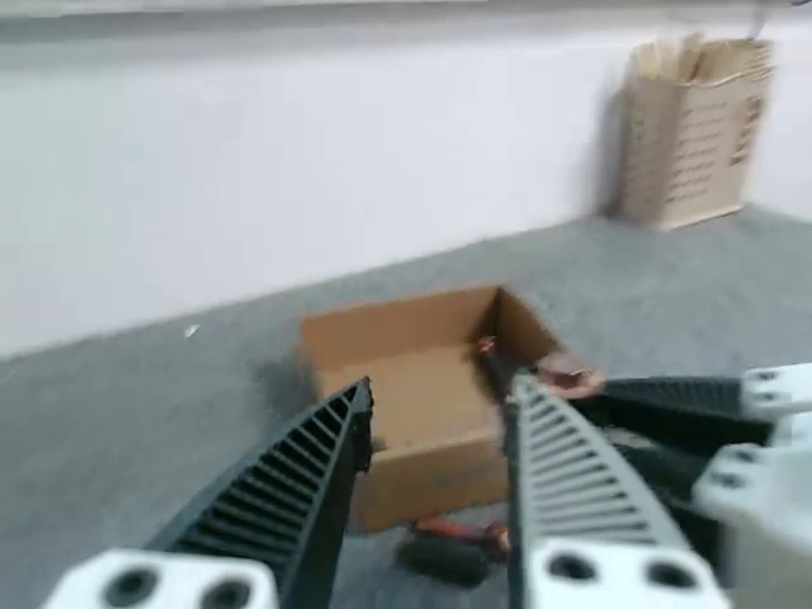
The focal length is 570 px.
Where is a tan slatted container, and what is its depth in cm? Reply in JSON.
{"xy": [690, 128], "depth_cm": 57.0}
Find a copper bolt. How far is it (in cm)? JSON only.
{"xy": [447, 527], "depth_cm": 29.9}
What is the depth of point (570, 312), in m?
0.493
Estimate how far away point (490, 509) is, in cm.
31.6
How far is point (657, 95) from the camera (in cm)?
57.5
